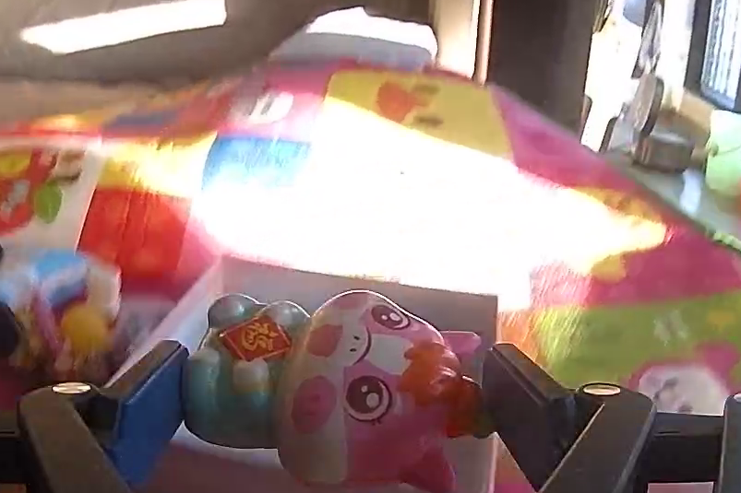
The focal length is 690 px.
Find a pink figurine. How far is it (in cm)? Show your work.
Location: (373, 395)
Edges: (280, 382), (480, 398)
Apparent size = sqrt((480 - 280)^2 + (398 - 382)^2) = 201 px
Real size ≈ 3.7 cm
Distance = focal length * real size / apparent size = 690 * 3.7 / 201 = 12.7 cm
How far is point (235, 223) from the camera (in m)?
0.610
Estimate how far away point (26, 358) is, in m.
0.424
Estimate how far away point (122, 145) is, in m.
0.691
